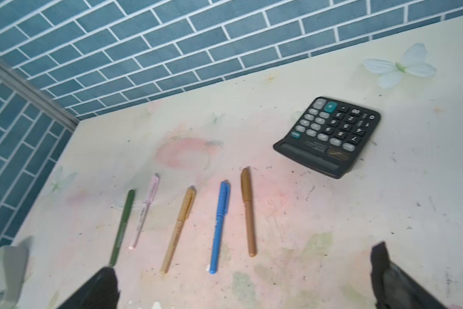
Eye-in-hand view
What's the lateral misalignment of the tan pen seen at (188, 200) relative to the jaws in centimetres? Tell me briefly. Estimate: 9.7 centimeters left.
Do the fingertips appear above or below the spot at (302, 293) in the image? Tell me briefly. The fingertips appear above the spot at (302, 293) in the image.
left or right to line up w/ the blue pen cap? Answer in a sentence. It's left for the blue pen cap.
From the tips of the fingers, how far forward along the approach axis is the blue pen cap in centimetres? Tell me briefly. Approximately 30.3 centimeters.
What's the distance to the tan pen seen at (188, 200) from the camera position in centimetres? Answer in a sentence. Its depth is about 49.0 centimeters.
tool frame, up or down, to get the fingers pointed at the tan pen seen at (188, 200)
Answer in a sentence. It's down in the gripper's frame.
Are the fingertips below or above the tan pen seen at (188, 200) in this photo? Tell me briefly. In the photo, the fingertips are below the tan pen seen at (188, 200).
